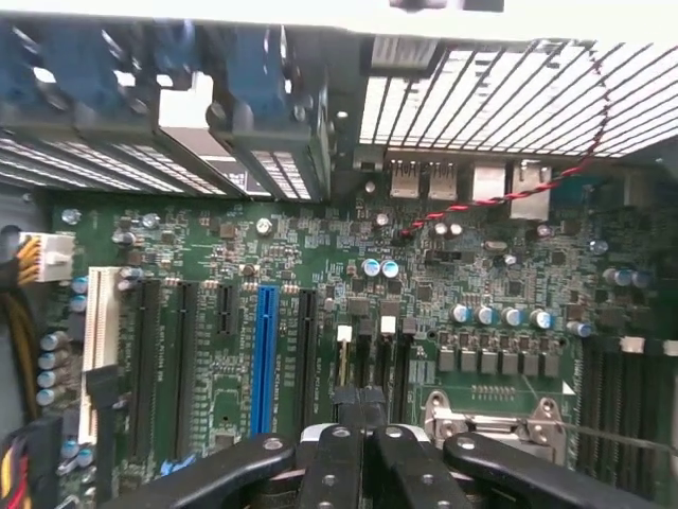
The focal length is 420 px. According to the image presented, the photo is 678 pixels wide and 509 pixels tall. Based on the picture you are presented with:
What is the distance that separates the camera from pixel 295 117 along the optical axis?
10.4 cm

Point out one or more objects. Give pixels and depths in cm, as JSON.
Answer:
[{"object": "motherboard", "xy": [212, 245], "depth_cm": 21.4}]

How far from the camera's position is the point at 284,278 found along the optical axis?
0.21 metres

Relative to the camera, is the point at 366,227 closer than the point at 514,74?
No

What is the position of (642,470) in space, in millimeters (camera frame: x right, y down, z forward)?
(153, 106, 208)

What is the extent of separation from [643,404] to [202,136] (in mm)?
239

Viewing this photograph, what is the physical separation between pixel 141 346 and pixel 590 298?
22.8cm

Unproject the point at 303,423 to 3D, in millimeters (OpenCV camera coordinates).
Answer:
(-17, 81, 205)

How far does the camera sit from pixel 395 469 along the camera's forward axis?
0.09 metres

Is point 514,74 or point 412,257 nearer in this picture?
point 514,74

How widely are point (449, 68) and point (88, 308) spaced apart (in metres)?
0.19

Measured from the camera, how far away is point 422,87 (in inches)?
4.61

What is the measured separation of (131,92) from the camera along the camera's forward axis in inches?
4.01

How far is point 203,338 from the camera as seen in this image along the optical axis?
21.3 cm

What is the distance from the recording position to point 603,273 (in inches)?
8.30

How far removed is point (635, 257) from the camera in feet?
0.69

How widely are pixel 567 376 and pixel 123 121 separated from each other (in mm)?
222

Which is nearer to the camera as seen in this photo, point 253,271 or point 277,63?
point 277,63
